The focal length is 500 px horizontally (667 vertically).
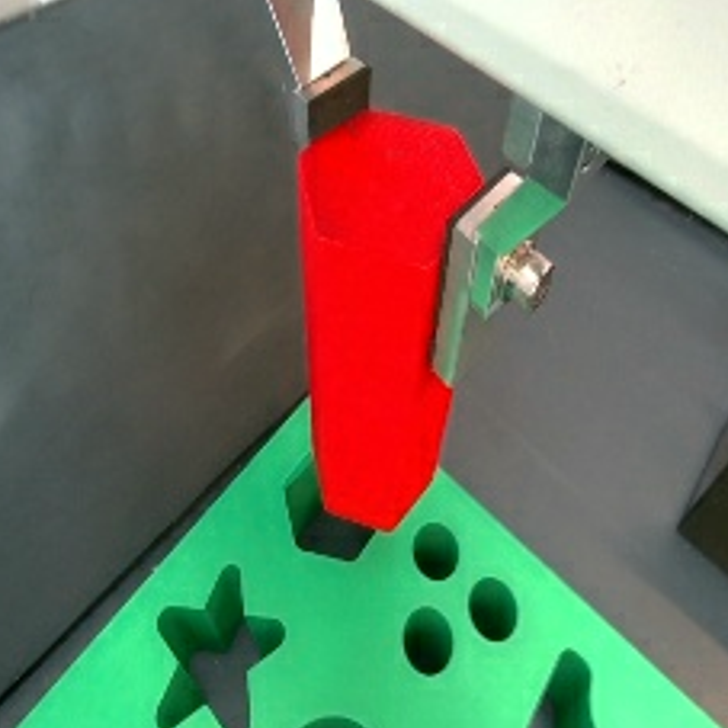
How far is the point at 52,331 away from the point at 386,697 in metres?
0.211

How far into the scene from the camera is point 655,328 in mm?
373

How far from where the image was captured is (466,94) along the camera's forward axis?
408mm

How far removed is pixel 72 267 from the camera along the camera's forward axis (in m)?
0.260

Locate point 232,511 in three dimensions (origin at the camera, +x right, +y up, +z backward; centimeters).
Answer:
(-6.4, -5.4, -24.4)

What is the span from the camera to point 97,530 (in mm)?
265

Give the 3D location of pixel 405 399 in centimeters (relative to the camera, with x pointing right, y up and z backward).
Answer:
(1.2, -0.7, -14.0)

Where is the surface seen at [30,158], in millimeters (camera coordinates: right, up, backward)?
(-168, 77, -251)

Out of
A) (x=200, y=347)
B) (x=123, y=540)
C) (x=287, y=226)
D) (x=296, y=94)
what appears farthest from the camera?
(x=287, y=226)

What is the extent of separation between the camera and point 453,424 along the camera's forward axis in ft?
1.081

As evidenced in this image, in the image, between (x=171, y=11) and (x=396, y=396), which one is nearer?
(x=396, y=396)

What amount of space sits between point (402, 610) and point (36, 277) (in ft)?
0.715

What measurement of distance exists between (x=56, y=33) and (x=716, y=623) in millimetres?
419

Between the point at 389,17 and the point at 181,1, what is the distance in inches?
5.87

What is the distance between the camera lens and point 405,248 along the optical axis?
0.119 m

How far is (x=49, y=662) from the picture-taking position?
0.253m

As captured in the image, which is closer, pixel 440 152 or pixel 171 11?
pixel 440 152

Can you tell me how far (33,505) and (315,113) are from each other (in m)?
0.220

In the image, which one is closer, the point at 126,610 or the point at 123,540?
the point at 126,610

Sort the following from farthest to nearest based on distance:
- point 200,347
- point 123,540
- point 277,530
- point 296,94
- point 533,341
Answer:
point 533,341 → point 200,347 → point 123,540 → point 277,530 → point 296,94

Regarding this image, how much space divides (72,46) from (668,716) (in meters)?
0.365

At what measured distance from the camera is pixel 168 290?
286mm

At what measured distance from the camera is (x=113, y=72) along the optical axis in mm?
272
